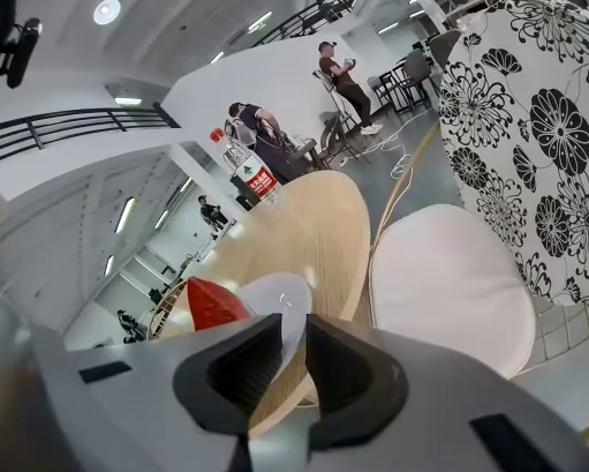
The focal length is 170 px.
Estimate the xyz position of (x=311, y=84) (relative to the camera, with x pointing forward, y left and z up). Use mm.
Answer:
(2593, -324, 2797)

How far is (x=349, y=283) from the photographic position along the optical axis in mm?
123

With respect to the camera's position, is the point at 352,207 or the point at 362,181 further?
the point at 362,181

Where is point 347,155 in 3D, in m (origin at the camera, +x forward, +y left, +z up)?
(2.379, -0.789, 1.198)

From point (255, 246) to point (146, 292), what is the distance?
6.794 meters

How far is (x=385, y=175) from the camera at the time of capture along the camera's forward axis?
143.9 cm

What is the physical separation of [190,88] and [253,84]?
1.372m

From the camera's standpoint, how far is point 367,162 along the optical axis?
1.879 meters

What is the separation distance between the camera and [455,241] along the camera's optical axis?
0.274 metres

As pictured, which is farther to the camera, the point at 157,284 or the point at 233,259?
the point at 157,284

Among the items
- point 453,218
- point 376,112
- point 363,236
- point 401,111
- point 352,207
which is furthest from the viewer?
point 376,112

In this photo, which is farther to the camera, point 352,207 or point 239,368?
point 352,207

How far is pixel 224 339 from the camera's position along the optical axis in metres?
0.071

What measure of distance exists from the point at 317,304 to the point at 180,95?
15.228ft

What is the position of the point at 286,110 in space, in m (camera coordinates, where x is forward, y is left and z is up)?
(2.847, 0.151, 2.375)

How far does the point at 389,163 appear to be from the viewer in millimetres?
1542

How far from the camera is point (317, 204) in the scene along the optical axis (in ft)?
0.811

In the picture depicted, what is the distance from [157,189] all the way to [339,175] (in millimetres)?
5077

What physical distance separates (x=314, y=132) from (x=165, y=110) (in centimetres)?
340.0

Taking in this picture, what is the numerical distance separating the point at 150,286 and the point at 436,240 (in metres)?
7.003

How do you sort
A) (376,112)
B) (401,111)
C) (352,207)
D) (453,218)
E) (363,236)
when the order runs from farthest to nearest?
1. (376,112)
2. (401,111)
3. (453,218)
4. (352,207)
5. (363,236)

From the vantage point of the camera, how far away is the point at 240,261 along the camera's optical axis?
30.4 cm

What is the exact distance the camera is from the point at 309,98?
107.43 inches
